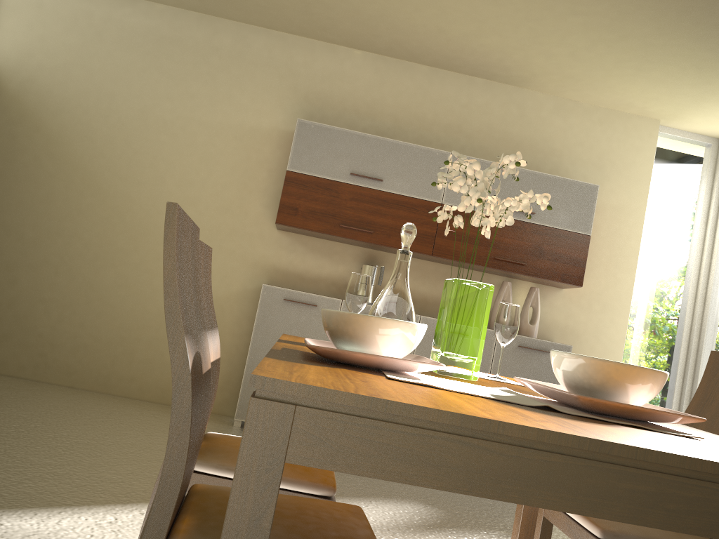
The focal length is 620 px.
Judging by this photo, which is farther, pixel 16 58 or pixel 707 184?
pixel 707 184

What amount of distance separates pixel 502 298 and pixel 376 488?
6.19ft

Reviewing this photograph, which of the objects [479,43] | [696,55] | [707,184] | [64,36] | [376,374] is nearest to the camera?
[376,374]

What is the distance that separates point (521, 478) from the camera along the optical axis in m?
0.82

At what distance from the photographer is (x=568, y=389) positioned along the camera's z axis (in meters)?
1.28

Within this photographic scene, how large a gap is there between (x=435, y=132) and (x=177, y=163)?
202cm

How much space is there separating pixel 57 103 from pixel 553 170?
389 centimetres

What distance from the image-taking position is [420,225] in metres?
4.54

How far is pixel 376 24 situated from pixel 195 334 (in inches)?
150

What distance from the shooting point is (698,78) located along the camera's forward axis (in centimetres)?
434

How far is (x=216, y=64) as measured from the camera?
190 inches

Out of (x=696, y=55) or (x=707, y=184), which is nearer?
(x=696, y=55)

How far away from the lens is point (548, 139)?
16.5 feet

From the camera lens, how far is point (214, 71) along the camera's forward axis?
15.8 feet

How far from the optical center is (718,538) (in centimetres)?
84

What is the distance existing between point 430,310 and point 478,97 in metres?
1.76

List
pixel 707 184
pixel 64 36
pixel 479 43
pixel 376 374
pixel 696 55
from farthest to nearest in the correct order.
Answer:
pixel 707 184
pixel 64 36
pixel 479 43
pixel 696 55
pixel 376 374

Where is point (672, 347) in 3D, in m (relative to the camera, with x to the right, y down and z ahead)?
(2.58, 0.65, 5.14)

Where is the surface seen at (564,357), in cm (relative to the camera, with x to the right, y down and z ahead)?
(41, 18, 126)

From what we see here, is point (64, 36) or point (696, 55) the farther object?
point (64, 36)

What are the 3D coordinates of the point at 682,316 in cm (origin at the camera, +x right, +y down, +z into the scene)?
(268, 39, 517)

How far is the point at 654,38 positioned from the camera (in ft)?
12.9

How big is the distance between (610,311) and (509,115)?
1776 millimetres
